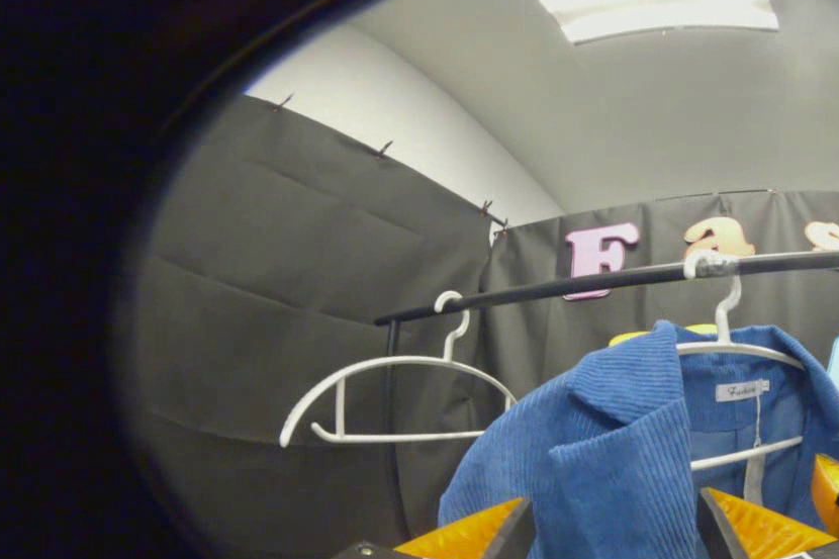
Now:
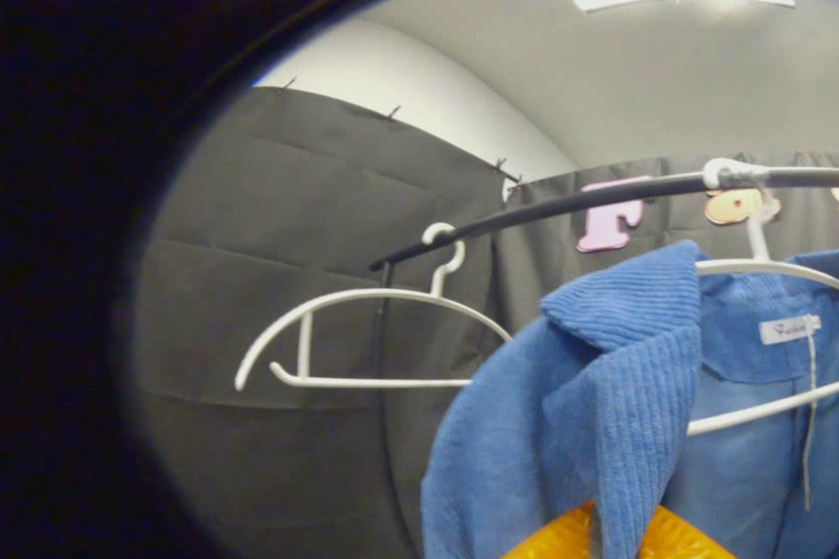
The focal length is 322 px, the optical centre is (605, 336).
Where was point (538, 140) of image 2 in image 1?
[523, 179]
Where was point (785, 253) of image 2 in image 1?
[760, 296]
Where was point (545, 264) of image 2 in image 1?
[532, 313]
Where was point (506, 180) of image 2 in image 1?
[493, 224]
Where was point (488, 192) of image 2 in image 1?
[476, 237]
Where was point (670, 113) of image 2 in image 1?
[651, 153]
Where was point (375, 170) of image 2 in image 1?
[369, 211]
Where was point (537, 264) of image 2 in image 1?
[525, 314]
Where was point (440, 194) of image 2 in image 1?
[430, 238]
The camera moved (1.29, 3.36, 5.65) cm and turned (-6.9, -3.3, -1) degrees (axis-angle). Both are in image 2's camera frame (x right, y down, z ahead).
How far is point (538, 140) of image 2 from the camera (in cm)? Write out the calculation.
In image 1: (523, 179)
Lens distortion: too large to triangulate
Depth ~ 204.6 cm
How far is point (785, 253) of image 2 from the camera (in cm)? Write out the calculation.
In image 1: (760, 296)
Lens distortion: too large to triangulate
Depth ~ 75.7 cm
